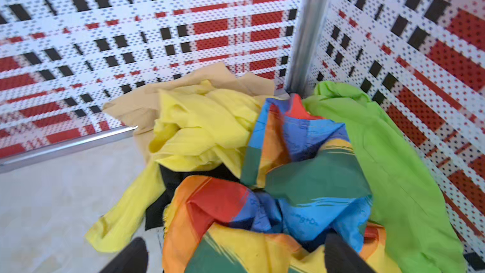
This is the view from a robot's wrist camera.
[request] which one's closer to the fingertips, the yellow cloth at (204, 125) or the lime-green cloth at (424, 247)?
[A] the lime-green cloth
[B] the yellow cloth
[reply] B
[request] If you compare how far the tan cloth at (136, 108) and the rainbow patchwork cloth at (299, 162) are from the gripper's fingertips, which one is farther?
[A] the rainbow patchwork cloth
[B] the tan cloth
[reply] B
